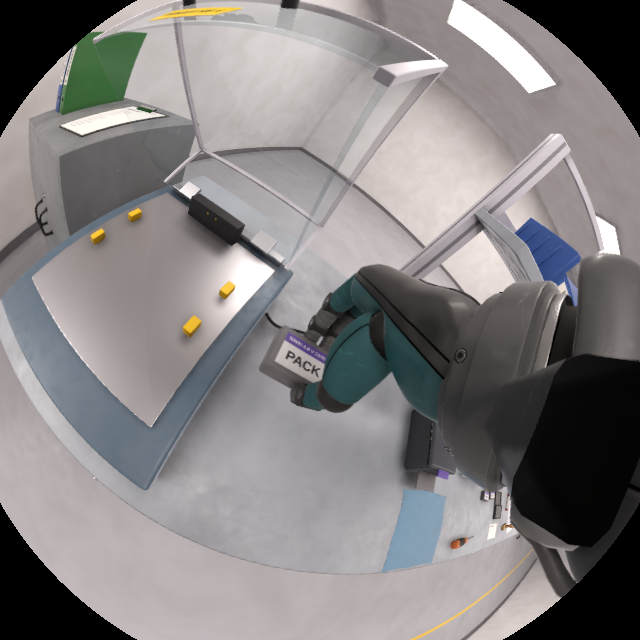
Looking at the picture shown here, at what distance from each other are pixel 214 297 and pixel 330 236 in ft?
7.32

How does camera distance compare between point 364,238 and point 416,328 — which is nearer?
point 416,328

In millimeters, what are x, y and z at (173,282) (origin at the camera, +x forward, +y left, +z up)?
(264, 207, 53)

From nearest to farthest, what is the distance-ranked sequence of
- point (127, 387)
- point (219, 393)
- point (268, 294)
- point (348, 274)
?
point (127, 387)
point (219, 393)
point (268, 294)
point (348, 274)

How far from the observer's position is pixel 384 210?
14.160 ft

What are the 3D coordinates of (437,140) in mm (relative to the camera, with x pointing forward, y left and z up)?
(2903, -2298, 3510)

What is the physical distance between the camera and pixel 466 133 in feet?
8.34

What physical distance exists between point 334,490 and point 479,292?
19.879 feet

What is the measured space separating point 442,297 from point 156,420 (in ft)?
0.89

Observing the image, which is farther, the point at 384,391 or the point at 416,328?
the point at 384,391

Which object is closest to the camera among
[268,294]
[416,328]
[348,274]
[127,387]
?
[416,328]

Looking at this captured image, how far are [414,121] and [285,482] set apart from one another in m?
5.17

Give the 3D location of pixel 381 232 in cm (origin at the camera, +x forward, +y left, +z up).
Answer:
(339.8, -102.0, 145.2)

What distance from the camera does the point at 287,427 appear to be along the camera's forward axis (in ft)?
1.12

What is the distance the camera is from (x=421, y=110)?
2.58 metres

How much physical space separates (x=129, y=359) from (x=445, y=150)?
5.15 metres

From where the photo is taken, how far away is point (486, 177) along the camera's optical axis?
296.1 cm

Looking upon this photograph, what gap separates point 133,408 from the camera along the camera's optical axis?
0.543ft

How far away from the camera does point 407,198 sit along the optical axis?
397.0 cm

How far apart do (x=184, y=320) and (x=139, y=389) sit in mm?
107

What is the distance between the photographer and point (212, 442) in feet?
0.87

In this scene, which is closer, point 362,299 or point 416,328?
point 416,328

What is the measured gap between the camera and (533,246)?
23.1 centimetres
